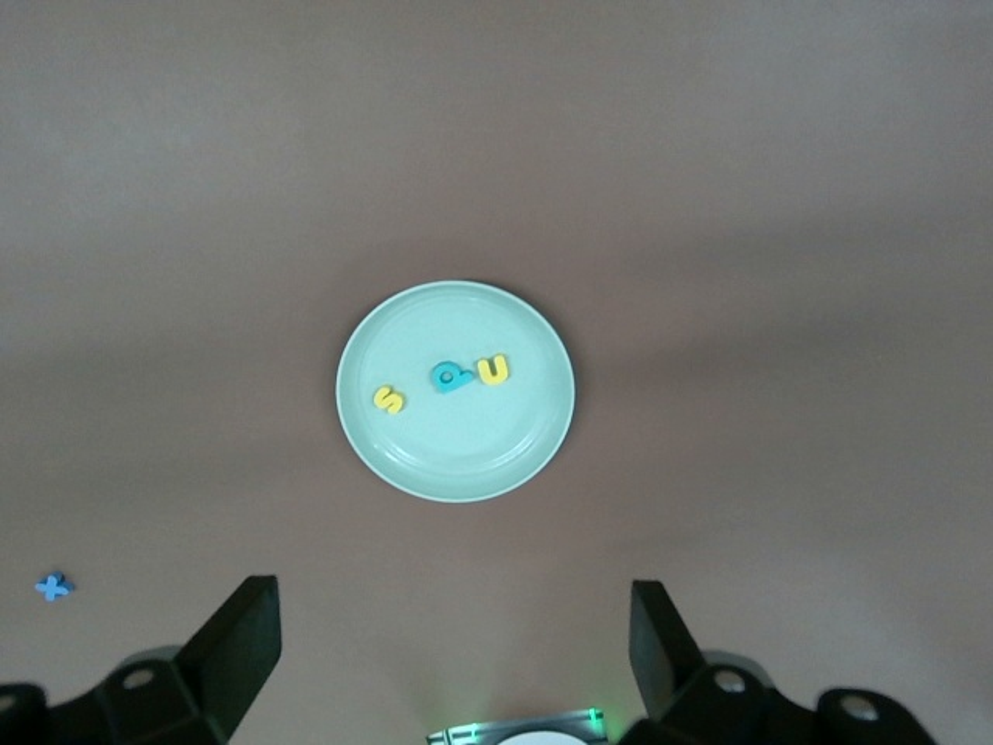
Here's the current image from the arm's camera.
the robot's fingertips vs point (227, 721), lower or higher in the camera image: Higher.
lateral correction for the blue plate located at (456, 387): Left.
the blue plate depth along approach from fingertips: 35.2 cm.
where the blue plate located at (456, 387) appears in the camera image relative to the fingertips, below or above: Above.
